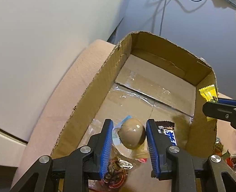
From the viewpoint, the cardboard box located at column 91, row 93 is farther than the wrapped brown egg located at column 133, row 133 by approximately 55 mm.
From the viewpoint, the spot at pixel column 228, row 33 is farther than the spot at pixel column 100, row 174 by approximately 368 mm.
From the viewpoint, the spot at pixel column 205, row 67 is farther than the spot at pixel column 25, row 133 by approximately 42 mm.
